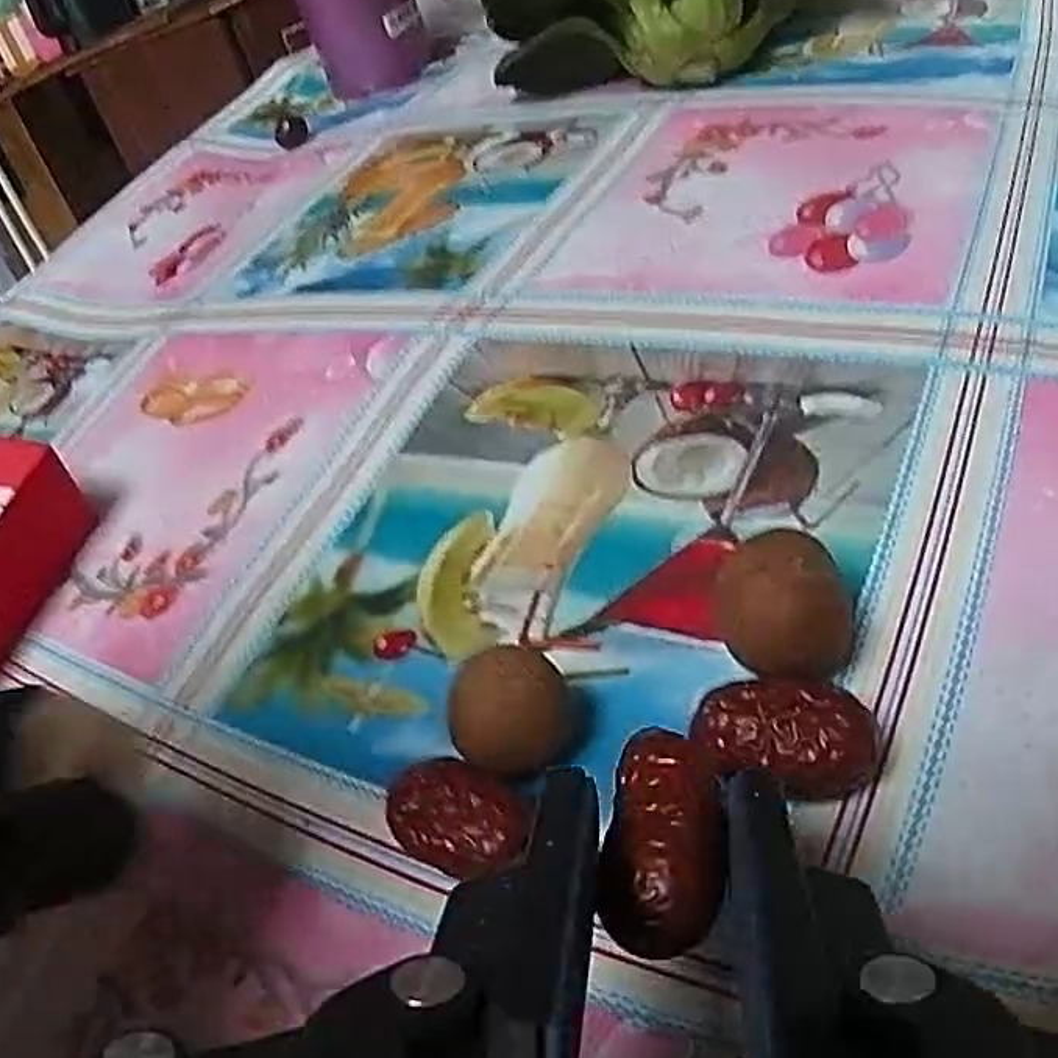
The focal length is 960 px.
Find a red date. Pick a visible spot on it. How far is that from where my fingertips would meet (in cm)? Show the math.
Where the fingertips would meet: pixel (667, 811), depth ≈ 12.9 cm
Red date: pixel (667, 854), depth ≈ 11.4 cm
Ahead = object depth - fingertip depth = 11.4 - 12.9 = -1.5 cm
Right of the fingertips ≈ 0.0 cm
Down from the fingertips ≈ 0.1 cm
Total distance = √(ahead² + right² + down²) = √((-1.5)² + 0.0² + 0.1²) = 1.5 cm
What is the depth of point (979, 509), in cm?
17.9
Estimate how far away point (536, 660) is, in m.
0.159
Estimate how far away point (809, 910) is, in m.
0.091
